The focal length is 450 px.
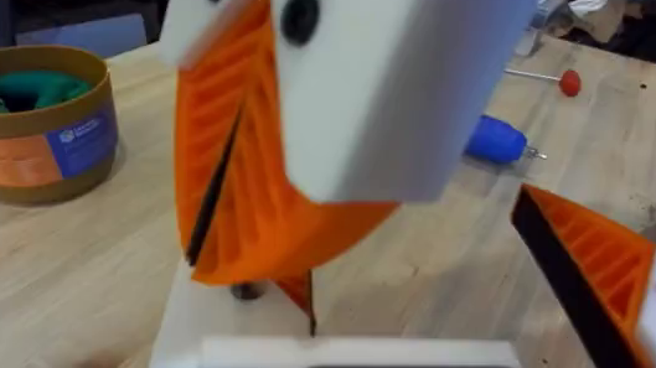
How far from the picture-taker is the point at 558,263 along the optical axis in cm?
17.1

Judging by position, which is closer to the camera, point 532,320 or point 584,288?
point 584,288

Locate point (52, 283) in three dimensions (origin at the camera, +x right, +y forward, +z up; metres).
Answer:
(-0.208, 0.332, -0.075)

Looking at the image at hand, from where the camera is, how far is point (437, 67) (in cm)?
6.6

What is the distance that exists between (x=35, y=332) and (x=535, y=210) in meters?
0.32

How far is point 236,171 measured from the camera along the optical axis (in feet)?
0.35

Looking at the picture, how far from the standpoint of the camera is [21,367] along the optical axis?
0.28 meters

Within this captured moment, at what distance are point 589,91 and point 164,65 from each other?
2.074ft

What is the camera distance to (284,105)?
0.274 feet

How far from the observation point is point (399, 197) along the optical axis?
77 mm

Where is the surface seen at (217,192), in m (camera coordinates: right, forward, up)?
(-0.025, 0.103, -0.002)

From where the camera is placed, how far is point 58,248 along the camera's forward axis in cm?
35.8

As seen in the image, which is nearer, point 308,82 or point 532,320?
point 308,82

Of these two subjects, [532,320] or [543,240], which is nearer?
[543,240]

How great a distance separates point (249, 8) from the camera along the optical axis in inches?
3.87

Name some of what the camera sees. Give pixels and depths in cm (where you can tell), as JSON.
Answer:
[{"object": "bucket", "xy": [25, 138], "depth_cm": 34.3}, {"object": "red handle", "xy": [568, 82], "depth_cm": 67.2}, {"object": "holder", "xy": [201, 338]}]

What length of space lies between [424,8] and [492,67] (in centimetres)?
1.7

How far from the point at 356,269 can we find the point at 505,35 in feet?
1.04
